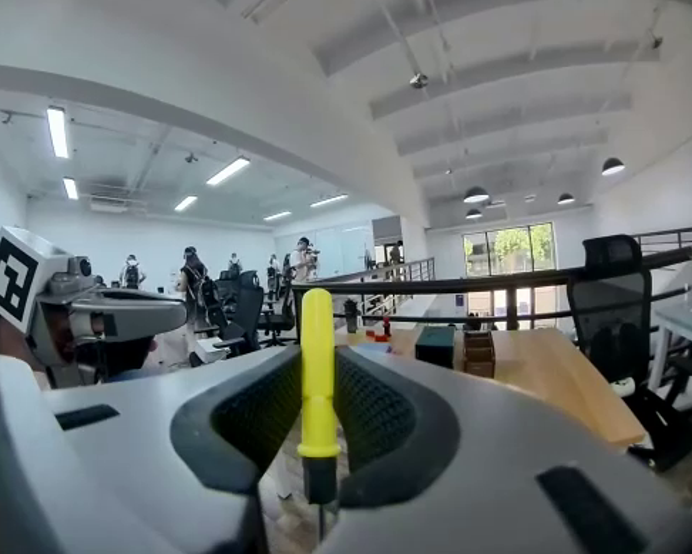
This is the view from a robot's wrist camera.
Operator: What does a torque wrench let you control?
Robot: How tightly a fastener is turned
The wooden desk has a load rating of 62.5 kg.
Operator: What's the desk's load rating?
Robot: 62.5 kg
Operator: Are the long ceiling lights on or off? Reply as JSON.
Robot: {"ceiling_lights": "on"}
Operator: How far does pixel (255,160) lie from the point of view of this shot, in m?
Robot: approx. 4.01 m
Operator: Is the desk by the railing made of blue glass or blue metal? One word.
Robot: Neither
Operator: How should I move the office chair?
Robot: Roll it gently by its backrest
